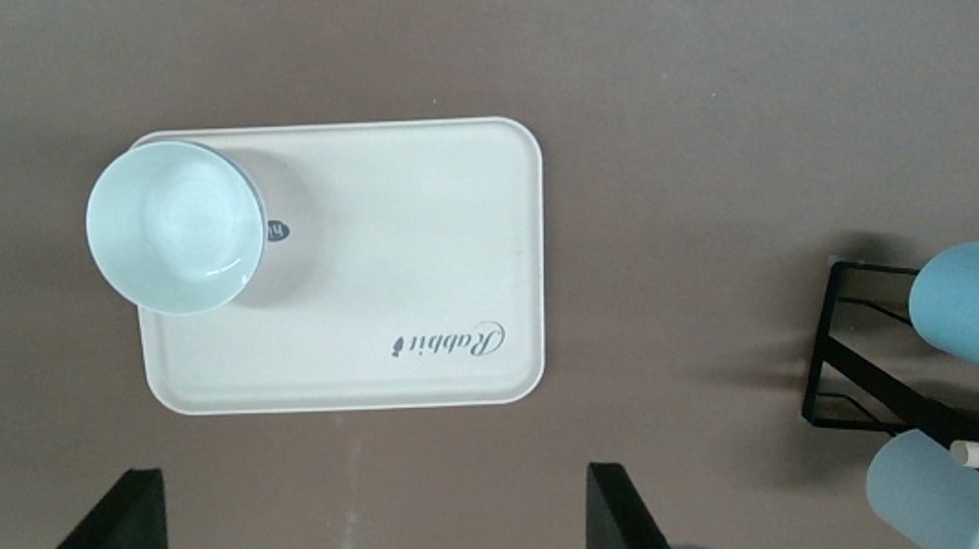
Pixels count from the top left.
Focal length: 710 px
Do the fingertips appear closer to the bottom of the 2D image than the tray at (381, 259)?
Yes
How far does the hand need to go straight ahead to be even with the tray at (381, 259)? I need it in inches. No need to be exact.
About 15 inches
